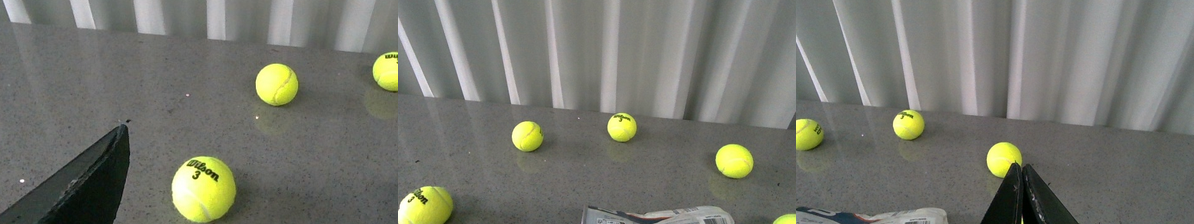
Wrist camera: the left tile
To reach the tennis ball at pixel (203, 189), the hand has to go left.
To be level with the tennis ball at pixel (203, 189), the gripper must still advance 0.163 m.
